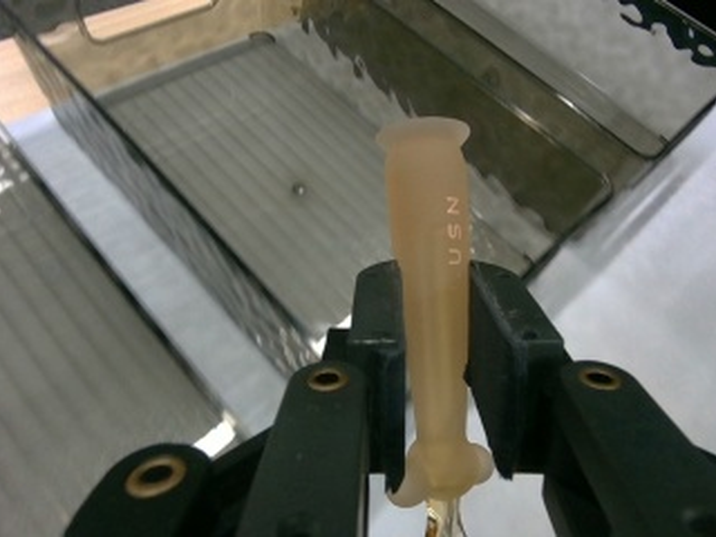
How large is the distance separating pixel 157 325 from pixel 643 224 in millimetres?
296

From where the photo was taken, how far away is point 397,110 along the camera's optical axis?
29.4cm

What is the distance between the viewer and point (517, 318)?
7.9cm

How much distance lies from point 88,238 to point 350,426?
0.235m

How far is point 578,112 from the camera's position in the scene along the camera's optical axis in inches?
9.18

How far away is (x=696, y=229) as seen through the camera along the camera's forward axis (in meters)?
0.310

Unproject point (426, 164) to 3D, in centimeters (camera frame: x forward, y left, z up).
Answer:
(9.4, -1.3, 2.0)

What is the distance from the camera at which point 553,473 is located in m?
0.073

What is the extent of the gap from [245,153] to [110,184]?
2.88 inches

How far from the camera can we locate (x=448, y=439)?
0.089m

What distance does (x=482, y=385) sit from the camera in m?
0.087

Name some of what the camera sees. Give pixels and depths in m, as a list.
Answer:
- pale peach handle [432,236]: 0.093 m

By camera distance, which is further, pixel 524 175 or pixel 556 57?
pixel 556 57

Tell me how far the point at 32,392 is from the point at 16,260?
0.068m

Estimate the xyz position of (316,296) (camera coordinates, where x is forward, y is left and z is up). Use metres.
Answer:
(0.248, 0.020, -0.014)

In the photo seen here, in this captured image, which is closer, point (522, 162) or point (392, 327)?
point (392, 327)

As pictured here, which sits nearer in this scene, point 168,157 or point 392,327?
point 392,327

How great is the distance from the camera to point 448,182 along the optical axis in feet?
0.308
